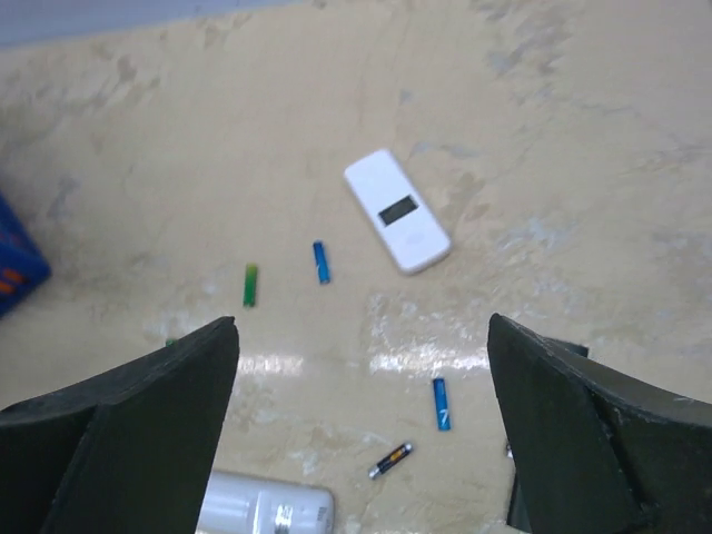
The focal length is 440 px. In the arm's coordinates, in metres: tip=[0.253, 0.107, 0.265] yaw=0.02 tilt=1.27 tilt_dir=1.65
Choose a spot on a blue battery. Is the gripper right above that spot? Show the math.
Blue battery: at (438, 383)
Where the gripper would land: (415, 402)
Error right in the picture ≈ 0.021 m
Error up in the picture ≈ 0.015 m
Picture right, in the arm's axes = (cos(yaw), sin(yaw)) = (cos(0.02), sin(0.02)) = (1.000, 0.020)
Picture up, in the arm's axes = (-sin(yaw), cos(yaw)) = (-0.020, 1.000)
Move = error right × picture right + error up × picture up = 0.021 × (1.000, 0.020) + 0.015 × (-0.020, 1.000) = (0.021, 0.015) m
Goal = tip + move = (0.253, 0.107) + (0.021, 0.015) = (0.274, 0.122) m
Distance to move = √(0.021² + 0.015²) = 0.026 m
Lined up (within 0.02 m)? 0.026 ≥ 0.02, so no
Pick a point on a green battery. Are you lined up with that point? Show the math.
Green battery: at (250, 269)
Where the gripper would land: (415, 402)
Error right in the picture ≈ -0.157 m
Error up in the picture ≈ 0.129 m
Picture right, in the arm's axes = (cos(yaw), sin(yaw)) = (cos(0.02), sin(0.02)) = (1.000, 0.020)
Picture up, in the arm's axes = (-sin(yaw), cos(yaw)) = (-0.020, 1.000)
Move = error right × picture right + error up × picture up = -0.157 × (1.000, 0.020) + 0.129 × (-0.020, 1.000) = (-0.160, 0.126) m
Goal = tip + move = (0.253, 0.107) + (-0.160, 0.126) = (0.093, 0.233) m
Distance to move = √((-0.160)² + 0.126²) = 0.204 m
Lined up (within 0.02 m)? 0.204 ≥ 0.02, so no
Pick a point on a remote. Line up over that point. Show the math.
Remote: at (406, 225)
Where the gripper would land: (415, 402)
Error right in the picture ≈ 0.000 m
Error up in the picture ≈ 0.160 m
Picture right, in the arm's axes = (cos(yaw), sin(yaw)) = (cos(0.02), sin(0.02)) = (1.000, 0.020)
Picture up, in the arm's axes = (-sin(yaw), cos(yaw)) = (-0.020, 1.000)
Move = error right × picture right + error up × picture up = 0.000 × (1.000, 0.020) + 0.160 × (-0.020, 1.000) = (-0.003, 0.160) m
Goal = tip + move = (0.253, 0.107) + (-0.003, 0.160) = (0.250, 0.267) m
Distance to move = √((-0.003)² + 0.160²) = 0.160 m
Lined up to begin with (within 0.02 m)? 0.160 ≥ 0.02, so no
